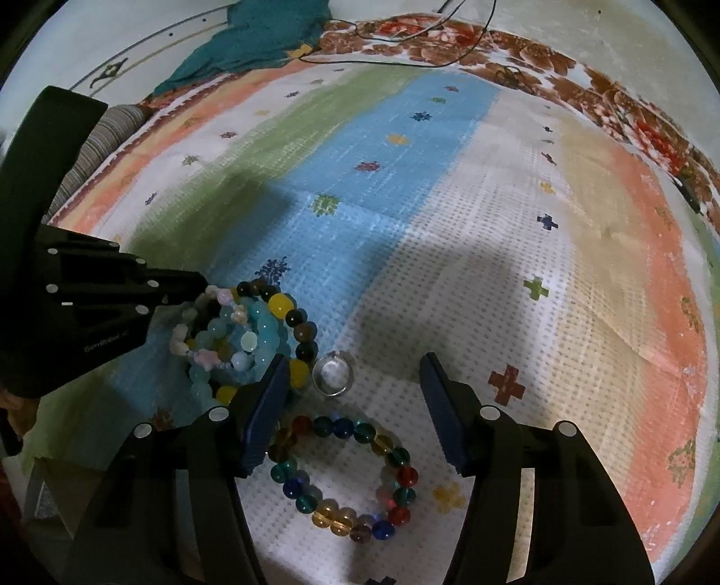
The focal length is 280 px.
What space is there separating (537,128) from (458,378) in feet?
1.06

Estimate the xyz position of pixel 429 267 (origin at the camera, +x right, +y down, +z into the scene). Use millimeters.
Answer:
(38, -14, 147)

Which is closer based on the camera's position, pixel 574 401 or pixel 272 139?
pixel 574 401

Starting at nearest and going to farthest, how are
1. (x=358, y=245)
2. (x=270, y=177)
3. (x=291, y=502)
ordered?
1. (x=291, y=502)
2. (x=358, y=245)
3. (x=270, y=177)

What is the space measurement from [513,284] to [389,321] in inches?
2.85

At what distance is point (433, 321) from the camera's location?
13.1 cm

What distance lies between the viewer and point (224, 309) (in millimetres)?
145

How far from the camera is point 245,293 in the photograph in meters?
0.15

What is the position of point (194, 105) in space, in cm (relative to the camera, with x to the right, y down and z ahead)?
(-31.2, -35.5, 36.2)

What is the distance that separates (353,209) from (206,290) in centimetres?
10.6

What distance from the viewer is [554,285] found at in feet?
0.43

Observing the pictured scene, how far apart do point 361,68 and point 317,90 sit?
12.9cm

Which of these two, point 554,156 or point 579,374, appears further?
point 554,156

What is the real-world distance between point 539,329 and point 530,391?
0.03 m

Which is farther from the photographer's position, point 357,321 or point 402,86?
point 402,86

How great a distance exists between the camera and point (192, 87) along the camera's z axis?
1.479ft

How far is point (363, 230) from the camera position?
16.5 cm

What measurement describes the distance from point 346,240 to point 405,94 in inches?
10.06

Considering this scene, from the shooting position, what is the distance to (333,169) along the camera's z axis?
0.20 m

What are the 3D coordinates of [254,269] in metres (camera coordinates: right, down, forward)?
(-0.064, -0.015, 0.160)

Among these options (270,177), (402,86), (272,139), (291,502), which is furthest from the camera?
(402,86)

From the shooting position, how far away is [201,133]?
271mm

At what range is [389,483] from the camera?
9.7 centimetres
